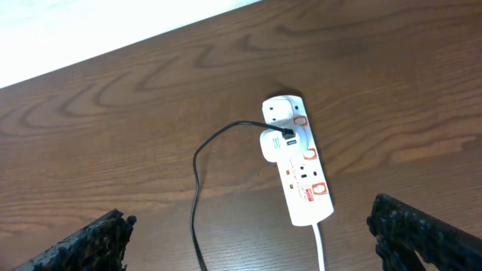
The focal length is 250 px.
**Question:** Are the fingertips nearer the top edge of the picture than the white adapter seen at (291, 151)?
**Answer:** No.

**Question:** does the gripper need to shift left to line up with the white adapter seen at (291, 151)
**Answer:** No.

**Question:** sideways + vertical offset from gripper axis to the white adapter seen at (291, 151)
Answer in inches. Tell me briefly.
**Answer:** Shift 3.0 inches right and 4.0 inches down.

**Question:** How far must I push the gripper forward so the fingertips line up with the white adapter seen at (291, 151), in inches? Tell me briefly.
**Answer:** 9.7 inches.

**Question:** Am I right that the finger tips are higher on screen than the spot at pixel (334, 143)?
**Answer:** No.

